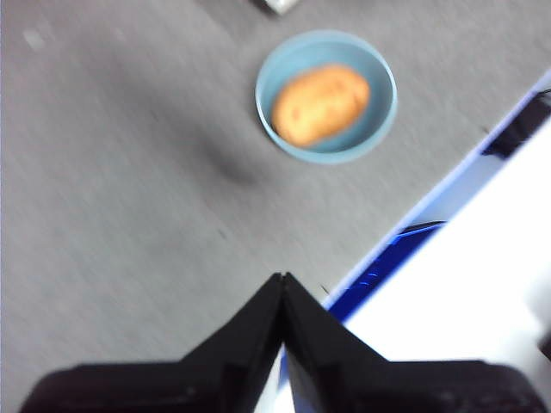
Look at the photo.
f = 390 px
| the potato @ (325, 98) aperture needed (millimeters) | 62 |
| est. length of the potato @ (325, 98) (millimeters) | 95 |
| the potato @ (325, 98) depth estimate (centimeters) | 34.9 |
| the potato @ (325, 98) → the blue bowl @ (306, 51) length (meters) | 0.049 |
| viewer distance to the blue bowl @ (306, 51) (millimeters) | 358 |
